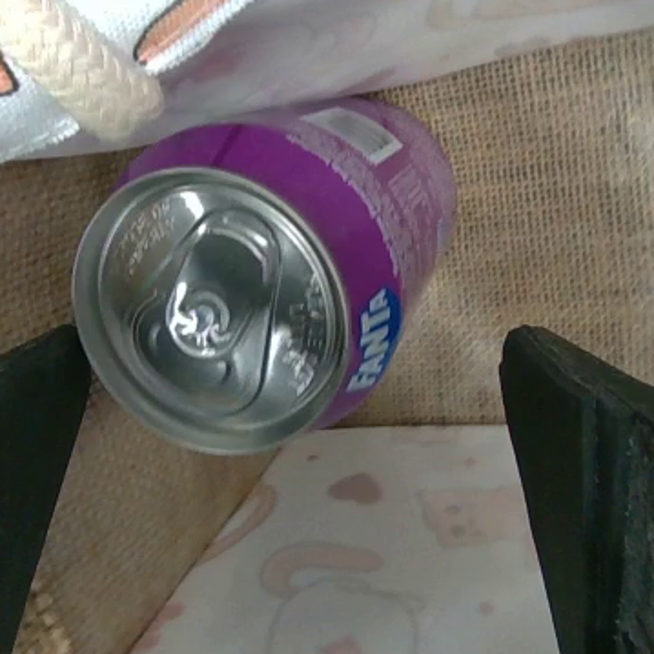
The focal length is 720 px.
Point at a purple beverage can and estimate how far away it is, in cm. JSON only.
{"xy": [257, 259], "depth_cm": 12.2}
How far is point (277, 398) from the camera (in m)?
0.12
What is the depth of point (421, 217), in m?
0.16
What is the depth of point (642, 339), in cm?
21.1
